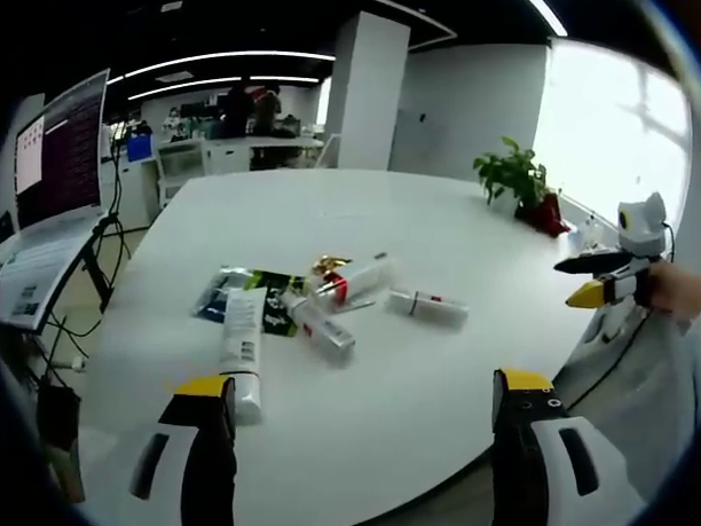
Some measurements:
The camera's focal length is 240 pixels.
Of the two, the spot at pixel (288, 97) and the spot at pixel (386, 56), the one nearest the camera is the spot at pixel (386, 56).
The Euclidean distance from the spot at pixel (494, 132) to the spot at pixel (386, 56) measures 5.2 feet.
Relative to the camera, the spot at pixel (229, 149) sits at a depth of 6.2 feet.
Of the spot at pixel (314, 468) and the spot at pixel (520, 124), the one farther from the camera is the spot at pixel (520, 124).
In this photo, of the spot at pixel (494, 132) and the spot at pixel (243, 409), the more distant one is the spot at pixel (494, 132).
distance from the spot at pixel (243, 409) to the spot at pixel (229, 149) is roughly 7.6 feet
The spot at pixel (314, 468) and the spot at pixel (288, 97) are 19.0 feet apart.
